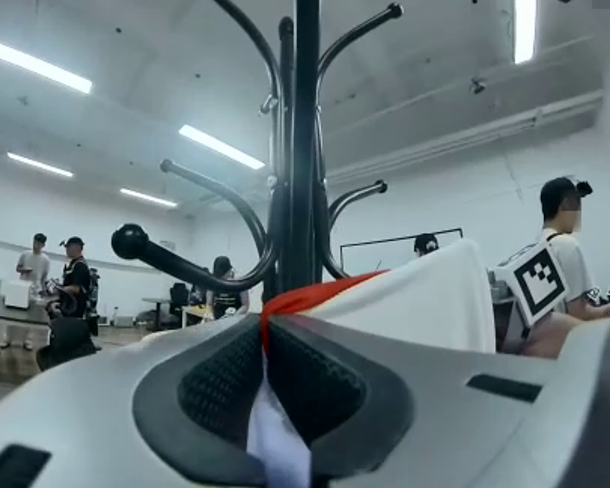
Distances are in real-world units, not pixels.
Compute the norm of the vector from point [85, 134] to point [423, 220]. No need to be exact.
5.4 m

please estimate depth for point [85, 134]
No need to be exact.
2.4 m

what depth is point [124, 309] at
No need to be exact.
4.2 m

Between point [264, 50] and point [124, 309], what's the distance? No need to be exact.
6.0 m

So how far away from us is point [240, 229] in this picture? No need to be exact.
4.7 m

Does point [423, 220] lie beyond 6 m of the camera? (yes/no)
no

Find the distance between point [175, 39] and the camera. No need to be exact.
1.5 m

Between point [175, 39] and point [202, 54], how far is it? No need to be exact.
0.3 m

